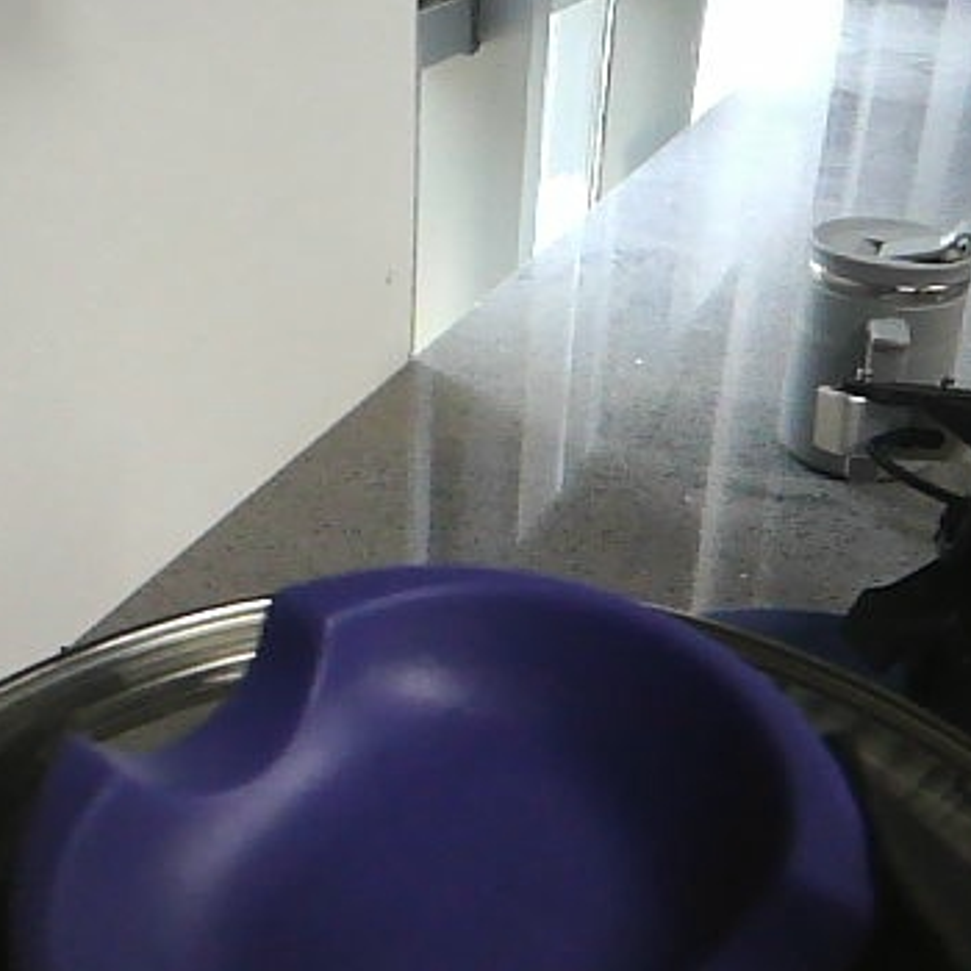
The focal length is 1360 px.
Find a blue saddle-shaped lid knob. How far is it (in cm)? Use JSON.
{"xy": [500, 875], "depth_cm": 9.7}
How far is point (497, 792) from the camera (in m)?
0.103
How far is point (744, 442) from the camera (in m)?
0.798
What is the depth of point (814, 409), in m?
0.756
